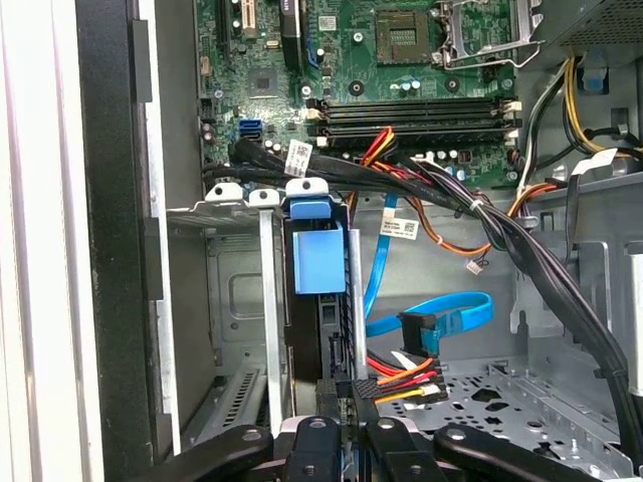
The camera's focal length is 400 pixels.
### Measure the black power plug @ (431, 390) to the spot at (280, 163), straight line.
The real-world distance between the black power plug @ (431, 390) and the spot at (280, 163) is approximately 14.7 centimetres.

